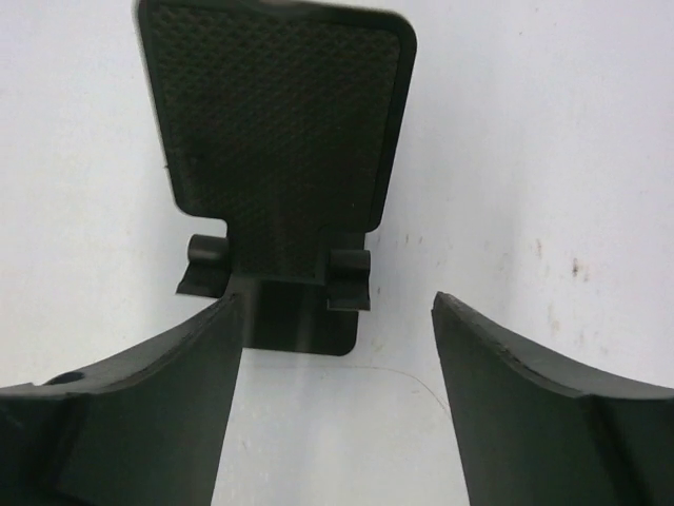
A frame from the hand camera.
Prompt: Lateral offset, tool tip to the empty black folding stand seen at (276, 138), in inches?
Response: left: 0.7

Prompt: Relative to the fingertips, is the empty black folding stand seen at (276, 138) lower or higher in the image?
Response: higher

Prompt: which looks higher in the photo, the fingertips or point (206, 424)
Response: the fingertips

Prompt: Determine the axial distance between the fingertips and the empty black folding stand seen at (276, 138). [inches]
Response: 0.6

